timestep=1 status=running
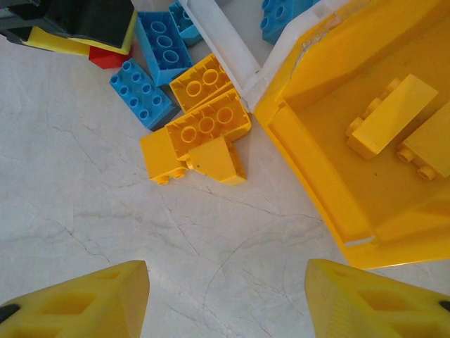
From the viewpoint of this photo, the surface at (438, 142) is 16.5cm away.
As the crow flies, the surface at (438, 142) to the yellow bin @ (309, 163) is 7.8cm.
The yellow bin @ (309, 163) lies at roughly 16.9cm from the camera.
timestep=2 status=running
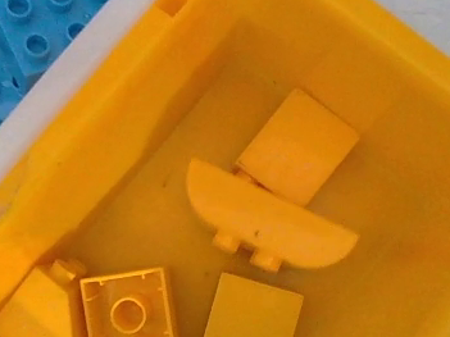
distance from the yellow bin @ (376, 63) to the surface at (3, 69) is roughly 14.0cm
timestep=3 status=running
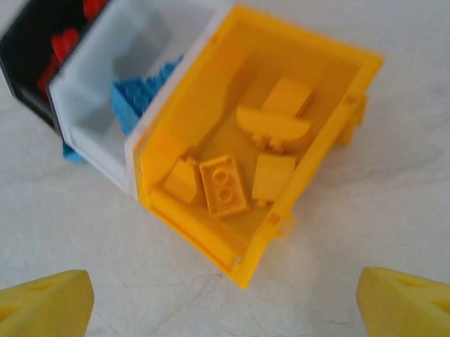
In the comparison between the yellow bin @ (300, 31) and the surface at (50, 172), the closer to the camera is the yellow bin @ (300, 31).
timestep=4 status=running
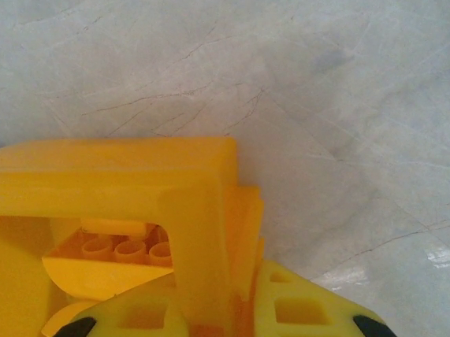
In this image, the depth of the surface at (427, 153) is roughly 11.5cm.
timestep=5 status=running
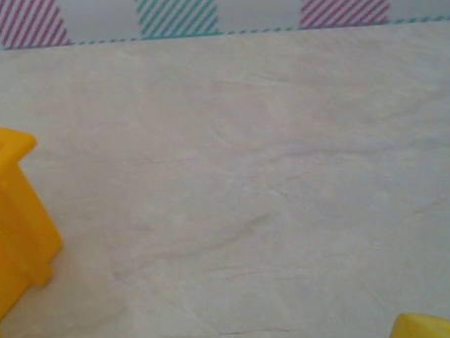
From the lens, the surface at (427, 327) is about 8.3cm away.
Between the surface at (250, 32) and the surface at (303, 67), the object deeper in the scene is the surface at (250, 32).
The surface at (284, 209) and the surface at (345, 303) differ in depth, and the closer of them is the surface at (345, 303).
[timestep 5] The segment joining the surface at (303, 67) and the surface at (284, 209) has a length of 16.7cm.
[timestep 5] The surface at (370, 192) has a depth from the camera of 24.0cm.
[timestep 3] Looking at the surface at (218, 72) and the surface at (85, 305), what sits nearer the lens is the surface at (85, 305).
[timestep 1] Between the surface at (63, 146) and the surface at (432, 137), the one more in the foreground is the surface at (432, 137).
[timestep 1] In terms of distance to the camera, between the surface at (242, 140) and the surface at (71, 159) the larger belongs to the surface at (71, 159).
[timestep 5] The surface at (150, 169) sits 26.6cm from the camera.
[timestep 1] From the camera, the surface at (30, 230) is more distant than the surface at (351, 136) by 11.2cm.
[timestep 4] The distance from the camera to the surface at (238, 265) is 8.0cm.
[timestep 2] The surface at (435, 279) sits 14.9cm from the camera.
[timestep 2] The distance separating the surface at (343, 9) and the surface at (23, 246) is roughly 11.9cm.
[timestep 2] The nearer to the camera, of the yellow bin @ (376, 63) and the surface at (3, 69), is the yellow bin @ (376, 63).
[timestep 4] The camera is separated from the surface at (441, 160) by 11.5cm.
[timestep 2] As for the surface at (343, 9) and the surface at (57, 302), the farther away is the surface at (57, 302).
